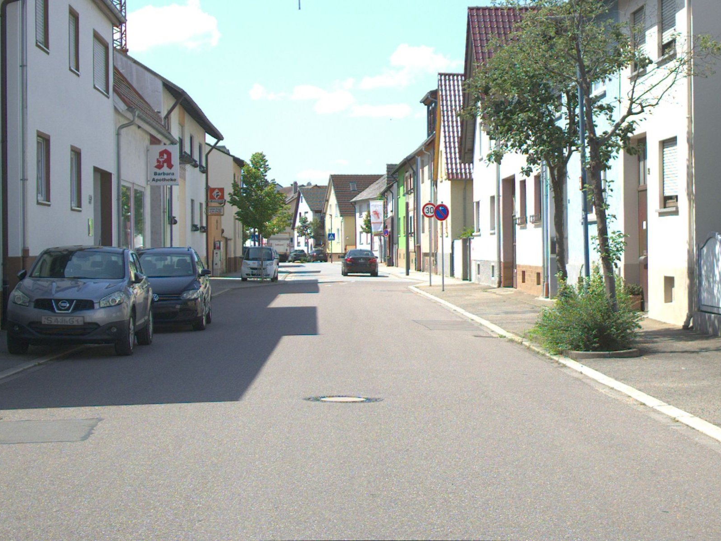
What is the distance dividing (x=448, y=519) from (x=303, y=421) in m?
4.78

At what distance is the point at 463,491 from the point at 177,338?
17.2m

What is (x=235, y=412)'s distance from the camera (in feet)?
46.0

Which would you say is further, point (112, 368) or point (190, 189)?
point (190, 189)

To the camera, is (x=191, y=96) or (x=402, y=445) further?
(x=191, y=96)

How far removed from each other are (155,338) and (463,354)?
5.75m

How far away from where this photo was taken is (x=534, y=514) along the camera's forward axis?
8740 mm

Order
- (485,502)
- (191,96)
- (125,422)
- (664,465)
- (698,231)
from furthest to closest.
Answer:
(191,96) > (698,231) > (125,422) > (664,465) > (485,502)

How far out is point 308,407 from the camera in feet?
46.4

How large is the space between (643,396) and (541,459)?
4899 millimetres

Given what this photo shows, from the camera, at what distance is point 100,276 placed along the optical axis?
22904 millimetres

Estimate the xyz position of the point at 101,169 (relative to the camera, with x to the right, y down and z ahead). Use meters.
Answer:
(-5.93, -2.30, 35.37)

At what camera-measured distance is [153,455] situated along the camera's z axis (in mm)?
11208

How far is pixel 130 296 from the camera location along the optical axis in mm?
22160

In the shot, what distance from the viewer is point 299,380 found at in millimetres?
17273

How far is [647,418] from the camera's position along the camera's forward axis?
45.3 feet

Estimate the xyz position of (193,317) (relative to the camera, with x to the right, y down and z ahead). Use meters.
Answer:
(-3.11, 0.87, 28.72)

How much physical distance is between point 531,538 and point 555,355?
1403 centimetres

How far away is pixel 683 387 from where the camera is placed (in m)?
16.4

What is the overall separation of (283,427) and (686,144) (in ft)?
54.4

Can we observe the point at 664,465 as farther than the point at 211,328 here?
No

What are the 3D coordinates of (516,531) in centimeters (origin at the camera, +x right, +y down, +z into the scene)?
(83, 137, 819)

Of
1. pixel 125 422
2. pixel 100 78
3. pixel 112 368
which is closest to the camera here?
pixel 125 422
